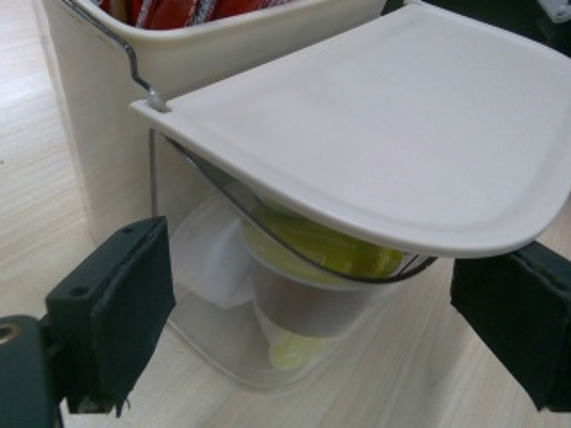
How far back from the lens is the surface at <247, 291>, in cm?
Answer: Approximately 15.2 centimeters.
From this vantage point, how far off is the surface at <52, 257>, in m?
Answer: Approximately 0.191 meters.
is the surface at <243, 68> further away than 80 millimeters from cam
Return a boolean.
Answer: True
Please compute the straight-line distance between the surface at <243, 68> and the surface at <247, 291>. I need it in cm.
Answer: Approximately 8.3 centimeters.
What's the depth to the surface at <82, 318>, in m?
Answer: Approximately 0.062 meters.
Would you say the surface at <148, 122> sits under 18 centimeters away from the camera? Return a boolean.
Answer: True
